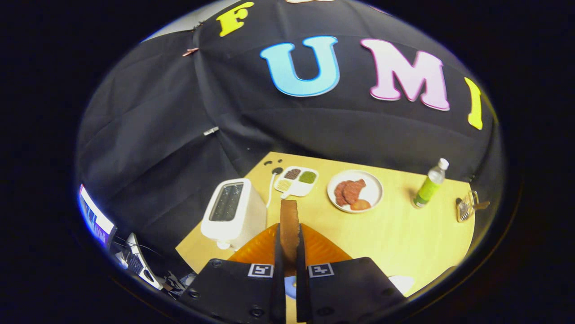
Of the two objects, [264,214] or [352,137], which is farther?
[352,137]

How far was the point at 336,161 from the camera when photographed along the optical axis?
0.676m

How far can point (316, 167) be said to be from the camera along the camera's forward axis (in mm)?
673

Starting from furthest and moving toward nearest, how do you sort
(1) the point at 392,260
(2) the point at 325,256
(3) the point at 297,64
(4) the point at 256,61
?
(4) the point at 256,61 → (3) the point at 297,64 → (1) the point at 392,260 → (2) the point at 325,256

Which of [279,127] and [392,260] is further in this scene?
[279,127]

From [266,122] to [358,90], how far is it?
0.512m

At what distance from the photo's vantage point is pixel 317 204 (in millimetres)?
493

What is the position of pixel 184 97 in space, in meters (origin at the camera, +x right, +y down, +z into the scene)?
(-0.704, -0.534, 0.670)

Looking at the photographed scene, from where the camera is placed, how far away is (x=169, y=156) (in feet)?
2.184

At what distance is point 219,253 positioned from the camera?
1.224 ft

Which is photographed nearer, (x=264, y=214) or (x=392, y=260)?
(x=392, y=260)

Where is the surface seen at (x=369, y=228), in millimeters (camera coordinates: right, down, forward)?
(239, 210, 367)

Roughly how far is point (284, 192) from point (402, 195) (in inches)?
18.01

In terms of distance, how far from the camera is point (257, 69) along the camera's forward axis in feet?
1.771

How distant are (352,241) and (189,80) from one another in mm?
1314

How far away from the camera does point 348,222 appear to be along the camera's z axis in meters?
0.406

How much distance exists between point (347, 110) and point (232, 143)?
0.817 m

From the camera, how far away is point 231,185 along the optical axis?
16.70 inches

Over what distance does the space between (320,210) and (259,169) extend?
41.3cm

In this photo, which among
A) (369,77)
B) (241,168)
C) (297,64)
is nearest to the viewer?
(369,77)

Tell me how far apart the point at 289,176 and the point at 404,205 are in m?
0.479

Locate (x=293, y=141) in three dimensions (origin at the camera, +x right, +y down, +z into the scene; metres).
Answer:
(0.012, -0.162, 0.777)

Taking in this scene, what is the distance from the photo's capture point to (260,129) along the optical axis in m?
0.836
